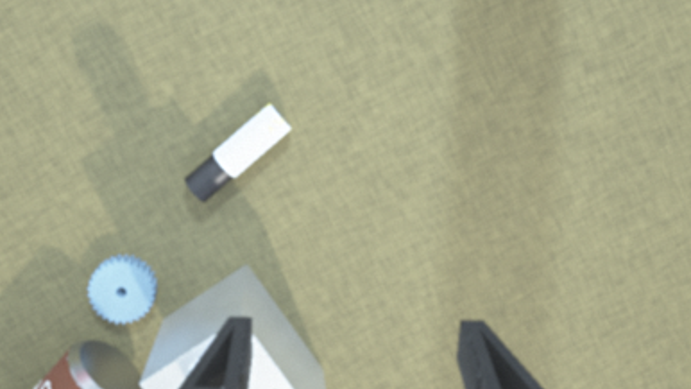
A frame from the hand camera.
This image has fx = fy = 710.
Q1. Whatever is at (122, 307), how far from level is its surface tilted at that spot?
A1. about 0°

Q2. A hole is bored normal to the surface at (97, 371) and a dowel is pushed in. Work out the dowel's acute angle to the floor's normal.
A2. about 89°

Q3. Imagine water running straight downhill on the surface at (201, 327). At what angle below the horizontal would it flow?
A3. about 90°

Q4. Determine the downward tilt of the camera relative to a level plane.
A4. about 75°

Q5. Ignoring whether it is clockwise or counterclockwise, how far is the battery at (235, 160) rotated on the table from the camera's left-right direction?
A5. about 40°

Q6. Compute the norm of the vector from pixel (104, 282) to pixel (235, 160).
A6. about 10.6 cm

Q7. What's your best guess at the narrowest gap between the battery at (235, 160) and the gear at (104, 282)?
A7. about 5.3 cm

